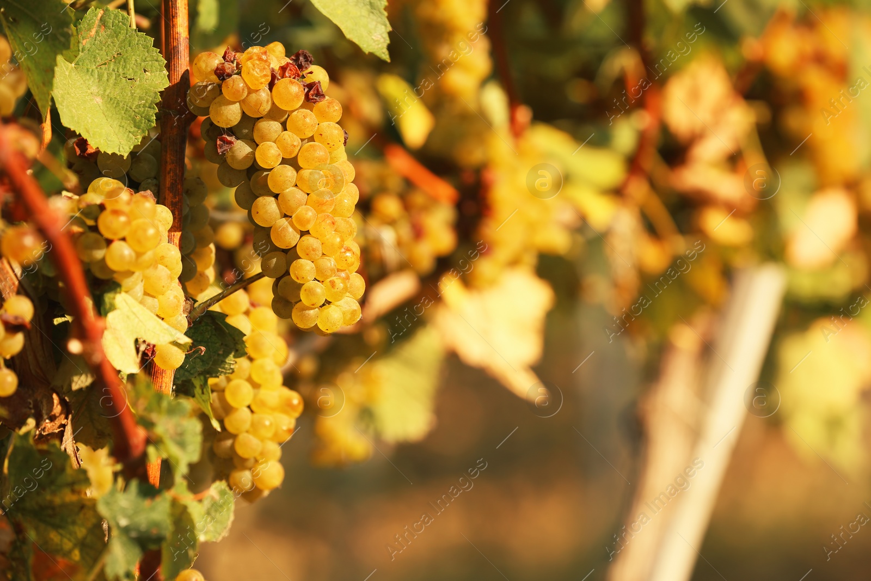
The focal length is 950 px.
Looking through the camera, the ripe grape bunch seen at 287,176 is about 18 inches away.
Relative to the camera, pixel 277,105 sits at a depth of 18 inches.
The distance from the camera to the grape stem seen at 222,296 is 18 inches.
As far as I can tell, the green grape leaf seen at 110,83 is 19 inches from the camera.
From the green grape leaf seen at 110,83 to the ripe grape bunch seen at 287,176 it is 4 inches.
Pixel 326,262 has a depth from the camera of 18 inches.
The depth of pixel 326,143 is 18 inches.
From the lens, pixel 308,205 is about 18 inches away.
